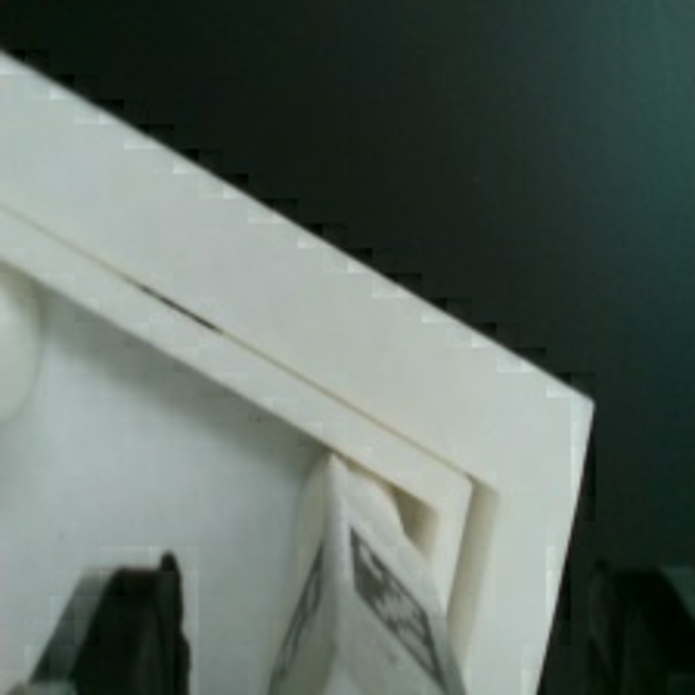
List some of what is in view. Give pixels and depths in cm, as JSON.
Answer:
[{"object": "leg", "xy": [367, 597], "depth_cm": 8.5}]

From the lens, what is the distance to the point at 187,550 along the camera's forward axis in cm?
14.9

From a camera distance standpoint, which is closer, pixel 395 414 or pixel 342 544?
pixel 342 544

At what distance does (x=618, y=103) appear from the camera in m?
0.148

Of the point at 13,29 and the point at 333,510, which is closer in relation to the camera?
the point at 333,510

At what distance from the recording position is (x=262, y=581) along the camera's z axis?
150 mm

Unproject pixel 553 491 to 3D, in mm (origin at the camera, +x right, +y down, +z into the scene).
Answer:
(51, 21, 124)

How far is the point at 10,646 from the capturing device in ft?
0.487

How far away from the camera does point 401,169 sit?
146 millimetres

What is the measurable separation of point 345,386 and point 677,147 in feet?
0.367

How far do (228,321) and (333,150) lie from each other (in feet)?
0.153

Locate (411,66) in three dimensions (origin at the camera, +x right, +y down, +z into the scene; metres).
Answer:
(0.017, -0.046, 0.145)

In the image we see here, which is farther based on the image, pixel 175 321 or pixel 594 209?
pixel 594 209

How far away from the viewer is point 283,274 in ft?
0.387

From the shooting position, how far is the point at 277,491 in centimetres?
14.8

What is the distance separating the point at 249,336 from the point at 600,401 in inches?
4.25

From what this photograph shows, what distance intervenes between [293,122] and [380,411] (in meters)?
0.057

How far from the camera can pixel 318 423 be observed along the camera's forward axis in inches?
4.78
